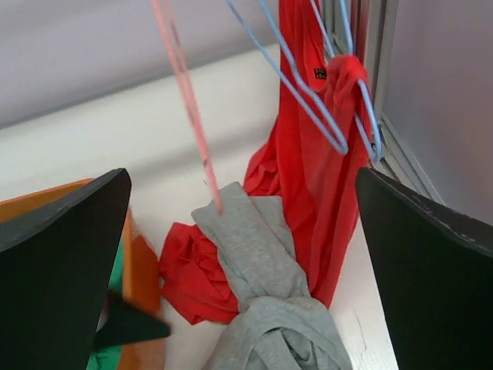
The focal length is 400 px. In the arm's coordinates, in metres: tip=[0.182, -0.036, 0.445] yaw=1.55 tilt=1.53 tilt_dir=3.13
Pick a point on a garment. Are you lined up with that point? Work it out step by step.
Garment: pixel (282, 330)
Spot straight below the gripper: (303, 347)
Error right in the image ≈ -0.023 m
Error up in the image ≈ 0.019 m
Image right, in the arm's axes = (cos(yaw), sin(yaw)) = (cos(1.55), sin(1.55)) = (0.021, 1.000)
Image up, in the arm's axes = (-sin(yaw), cos(yaw)) = (-1.000, 0.021)
Move = error right × image right + error up × image up = -0.023 × (0.021, 1.000) + 0.019 × (-1.000, 0.021) = (-0.019, -0.023) m
Goal = tip + move = (0.182, -0.036) + (-0.019, -0.023) = (0.163, -0.059) m
Length of the move = √((-0.019)² + (-0.023)²) = 0.030 m
Lined up (within 0.02 m)? 0.030 ≥ 0.02, so no
